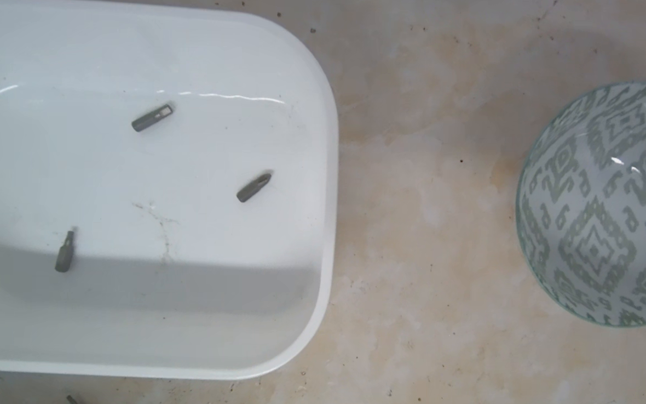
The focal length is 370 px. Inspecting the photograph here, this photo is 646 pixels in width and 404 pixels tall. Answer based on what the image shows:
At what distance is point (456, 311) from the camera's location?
9.11 inches

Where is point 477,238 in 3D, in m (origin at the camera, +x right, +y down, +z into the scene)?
(0.103, 0.023, 0.232)

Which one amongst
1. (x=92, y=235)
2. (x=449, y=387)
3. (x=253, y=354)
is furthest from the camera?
(x=92, y=235)

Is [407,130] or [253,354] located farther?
[407,130]

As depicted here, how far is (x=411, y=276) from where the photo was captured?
0.236m

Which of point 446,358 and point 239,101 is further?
point 239,101

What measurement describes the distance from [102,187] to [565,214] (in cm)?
30.0

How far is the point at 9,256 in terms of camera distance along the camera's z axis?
271 millimetres

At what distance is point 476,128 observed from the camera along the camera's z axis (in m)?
0.236

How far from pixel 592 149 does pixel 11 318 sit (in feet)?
1.187

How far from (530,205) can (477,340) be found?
0.294 feet

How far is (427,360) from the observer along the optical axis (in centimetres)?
23.2

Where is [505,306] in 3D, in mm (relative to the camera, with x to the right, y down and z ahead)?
(123, 65, 227)

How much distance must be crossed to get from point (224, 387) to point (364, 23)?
0.793ft

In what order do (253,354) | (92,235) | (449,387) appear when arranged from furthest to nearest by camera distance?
(92,235), (449,387), (253,354)

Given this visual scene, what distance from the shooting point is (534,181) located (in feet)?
0.694

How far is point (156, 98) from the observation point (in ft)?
0.860

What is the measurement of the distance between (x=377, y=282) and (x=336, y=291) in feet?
0.092

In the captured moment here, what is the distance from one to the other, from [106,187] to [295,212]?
12.3 cm

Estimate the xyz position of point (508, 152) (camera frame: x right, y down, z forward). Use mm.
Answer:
(123, -30, 232)

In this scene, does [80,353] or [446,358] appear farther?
[446,358]

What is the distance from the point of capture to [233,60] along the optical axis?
0.228m

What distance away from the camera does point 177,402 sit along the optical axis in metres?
0.254
